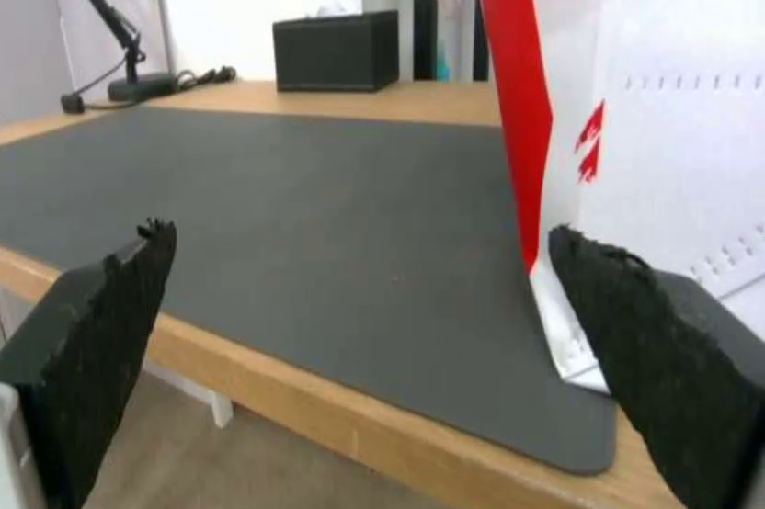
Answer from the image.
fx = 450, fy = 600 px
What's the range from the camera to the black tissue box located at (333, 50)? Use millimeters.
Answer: 784 millimeters
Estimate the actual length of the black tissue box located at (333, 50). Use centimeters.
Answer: 22.7 centimeters
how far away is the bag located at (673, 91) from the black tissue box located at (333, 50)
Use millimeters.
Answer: 659 millimeters
